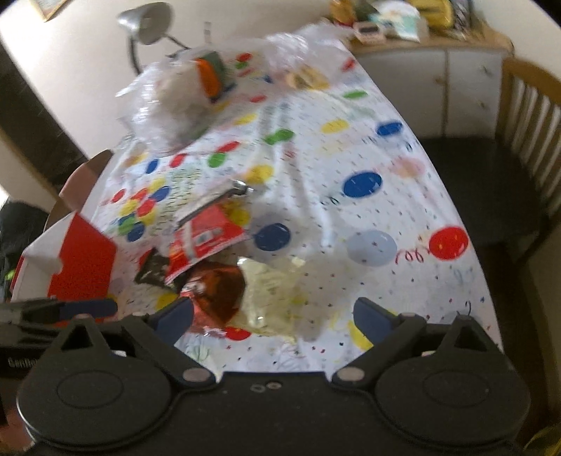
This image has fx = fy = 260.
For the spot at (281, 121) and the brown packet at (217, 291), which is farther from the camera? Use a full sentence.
Looking at the spot at (281, 121) and the brown packet at (217, 291), the one further back is the spot at (281, 121).

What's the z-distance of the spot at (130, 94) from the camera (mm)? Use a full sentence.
The distance between the lens and the spot at (130, 94) is 477 millimetres.

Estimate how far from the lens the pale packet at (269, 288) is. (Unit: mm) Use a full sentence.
The camera's distance to the pale packet at (269, 288) comes out to 221 millimetres.

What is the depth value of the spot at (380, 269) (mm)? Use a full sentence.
The distance between the lens and the spot at (380, 269) is 242 millimetres.

